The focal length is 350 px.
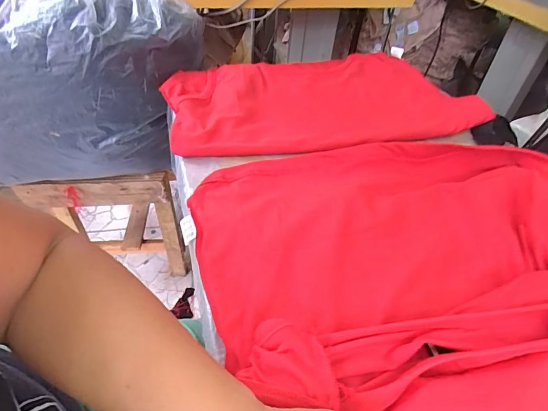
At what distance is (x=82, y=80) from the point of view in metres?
0.574

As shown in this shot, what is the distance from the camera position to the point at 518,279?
0.316 m

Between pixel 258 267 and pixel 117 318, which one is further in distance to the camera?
pixel 258 267

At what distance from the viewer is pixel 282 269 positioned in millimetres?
328

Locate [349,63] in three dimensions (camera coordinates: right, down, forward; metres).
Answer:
(0.152, -0.284, 0.706)

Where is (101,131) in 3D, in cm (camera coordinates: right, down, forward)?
(-31.0, -13.3, 63.4)

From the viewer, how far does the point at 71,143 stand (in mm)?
630

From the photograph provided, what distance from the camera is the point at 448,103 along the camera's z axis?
0.604 meters

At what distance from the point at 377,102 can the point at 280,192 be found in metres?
0.297

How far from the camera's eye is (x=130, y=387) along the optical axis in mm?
207

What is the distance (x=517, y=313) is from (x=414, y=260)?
3.90 inches

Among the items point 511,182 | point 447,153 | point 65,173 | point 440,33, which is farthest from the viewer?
point 440,33

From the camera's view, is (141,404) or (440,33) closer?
(141,404)

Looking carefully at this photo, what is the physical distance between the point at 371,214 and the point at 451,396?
0.188 metres

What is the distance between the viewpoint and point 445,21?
1.110m

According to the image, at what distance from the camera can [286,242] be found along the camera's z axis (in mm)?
347

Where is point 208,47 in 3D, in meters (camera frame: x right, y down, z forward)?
(-0.203, -0.490, 1.087)

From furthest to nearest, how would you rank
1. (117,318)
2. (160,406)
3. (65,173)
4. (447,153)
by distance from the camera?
(65,173), (447,153), (117,318), (160,406)

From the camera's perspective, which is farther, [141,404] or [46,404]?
[46,404]

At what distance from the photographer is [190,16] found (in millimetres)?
680

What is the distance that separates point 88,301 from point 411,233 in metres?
0.312

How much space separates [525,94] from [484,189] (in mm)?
702

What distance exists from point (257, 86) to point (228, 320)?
17.12 inches
